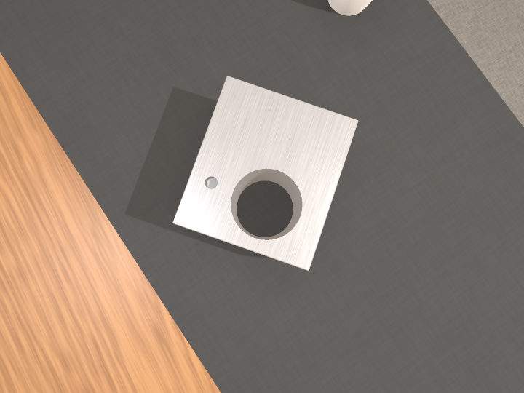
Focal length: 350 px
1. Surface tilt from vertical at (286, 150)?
90°
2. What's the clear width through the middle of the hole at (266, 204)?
2 inches
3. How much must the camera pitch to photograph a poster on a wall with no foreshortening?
85°
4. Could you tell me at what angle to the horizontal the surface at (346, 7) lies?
78°
